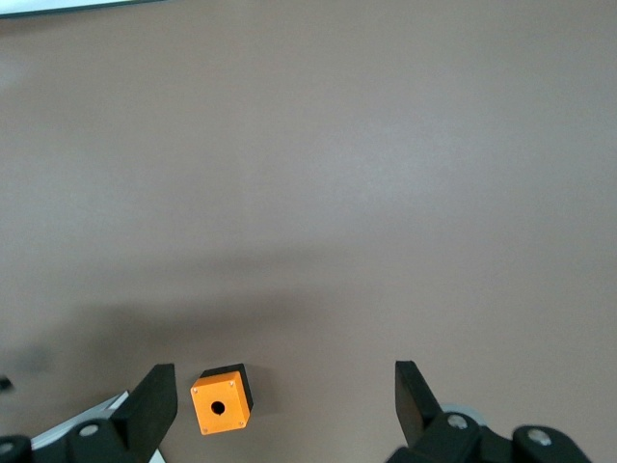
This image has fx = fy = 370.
### I'd like the distance from the camera to pixel 172,122.
60.5 cm.

### I want to know how far pixel 498,369 is from pixel 477,24.
54.9 cm.

### Depth reading at pixel 23,349?
65.1 cm.

### How long would a straight line from pixel 172,122 to pixel 212,171 be?
10.3 cm.

### Tell me how far into the scene pixel 250,268 sits, measured from the camera.
61.8 cm.

### If I'm looking through this camera, how far away is pixel 212,171?
60.8 cm.

### How far away from the viewer does pixel 498,369 sit?
60.8 cm.

### What's the distance to pixel 477,24 from the camera position?
56.7 cm.

